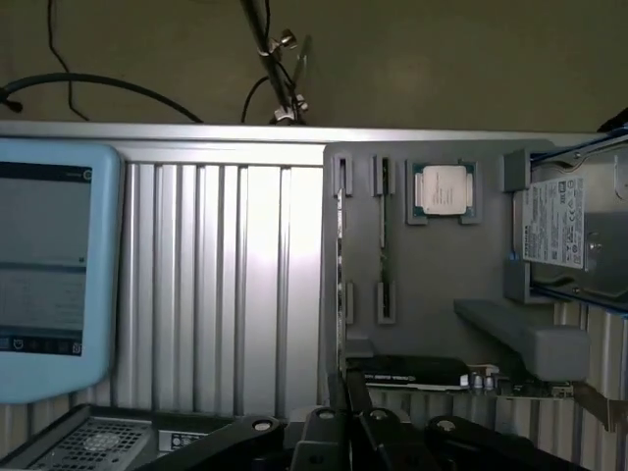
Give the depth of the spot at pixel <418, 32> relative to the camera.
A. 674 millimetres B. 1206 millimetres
B. 1206 millimetres
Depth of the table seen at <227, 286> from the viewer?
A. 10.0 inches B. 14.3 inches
B. 14.3 inches
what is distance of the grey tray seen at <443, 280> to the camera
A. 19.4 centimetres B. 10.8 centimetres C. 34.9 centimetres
C. 34.9 centimetres
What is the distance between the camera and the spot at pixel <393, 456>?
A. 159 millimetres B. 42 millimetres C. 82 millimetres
C. 82 millimetres
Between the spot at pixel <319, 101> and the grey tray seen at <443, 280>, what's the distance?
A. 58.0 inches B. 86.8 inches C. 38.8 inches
C. 38.8 inches
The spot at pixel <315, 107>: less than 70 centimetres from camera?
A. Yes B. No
B. No
